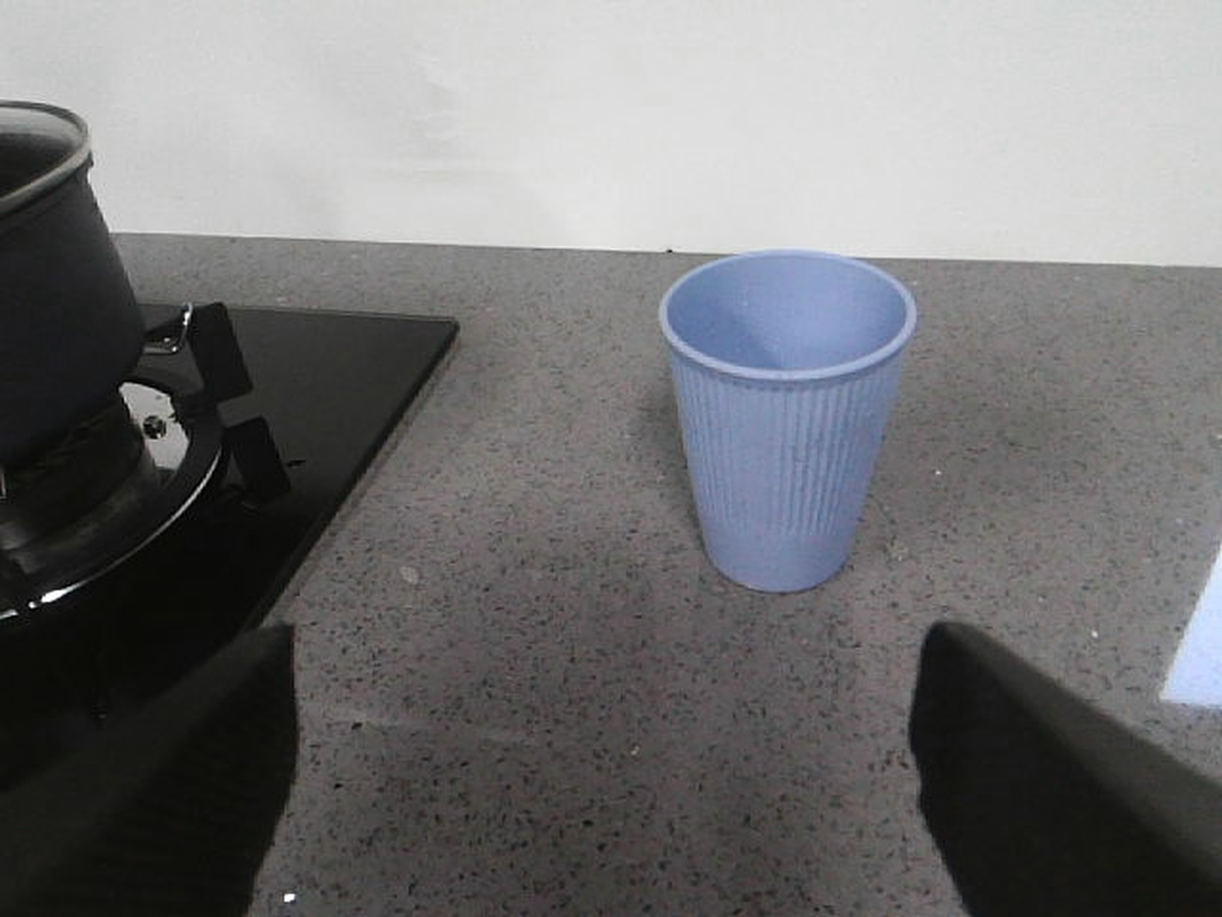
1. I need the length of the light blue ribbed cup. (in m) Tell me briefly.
Physically, the light blue ribbed cup is about 0.120 m in length.
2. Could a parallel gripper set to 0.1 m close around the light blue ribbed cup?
Yes
